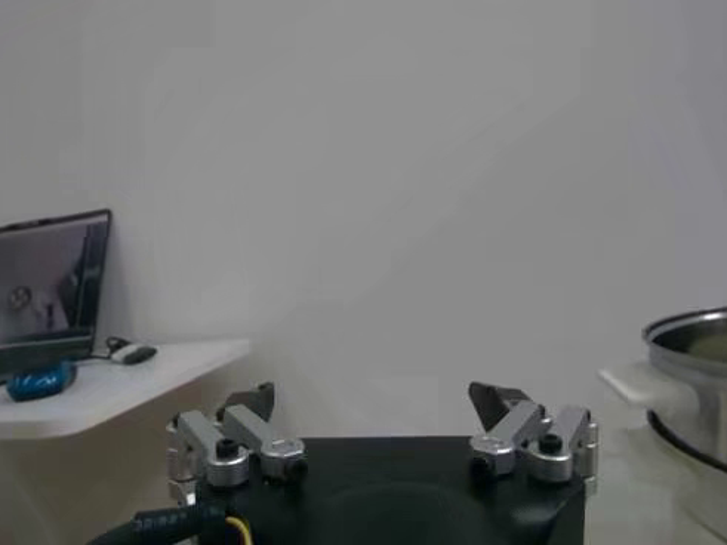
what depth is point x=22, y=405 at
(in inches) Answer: Around 17.9 inches.
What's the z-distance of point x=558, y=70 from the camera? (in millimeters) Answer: Around 648 millimeters.
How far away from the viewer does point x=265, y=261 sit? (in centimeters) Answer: Around 74.5 centimeters.
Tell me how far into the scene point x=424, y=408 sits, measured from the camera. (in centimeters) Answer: Around 71.0 centimeters.
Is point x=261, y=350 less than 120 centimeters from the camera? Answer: Yes.
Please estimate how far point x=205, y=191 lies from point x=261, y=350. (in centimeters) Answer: Around 26.5 centimeters.
